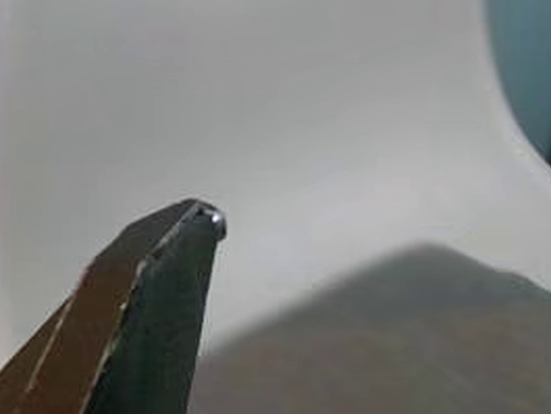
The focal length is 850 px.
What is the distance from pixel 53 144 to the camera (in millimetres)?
479

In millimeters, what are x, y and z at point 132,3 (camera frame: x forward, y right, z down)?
(476, -76, -111)

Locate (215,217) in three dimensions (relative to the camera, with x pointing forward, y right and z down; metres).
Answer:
(0.116, -0.007, 0.001)

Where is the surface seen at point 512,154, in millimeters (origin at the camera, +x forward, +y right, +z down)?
(668, 190, -40)

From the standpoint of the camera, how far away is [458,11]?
1.955ft

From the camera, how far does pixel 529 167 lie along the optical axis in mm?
670

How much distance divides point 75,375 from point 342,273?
0.45m

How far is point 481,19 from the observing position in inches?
23.75

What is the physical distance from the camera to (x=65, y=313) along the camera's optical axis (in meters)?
0.09

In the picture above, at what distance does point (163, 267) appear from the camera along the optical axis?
9.4 centimetres

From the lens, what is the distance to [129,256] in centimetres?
9.4

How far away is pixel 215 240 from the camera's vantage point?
0.372 feet

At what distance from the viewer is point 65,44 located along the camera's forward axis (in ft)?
1.50
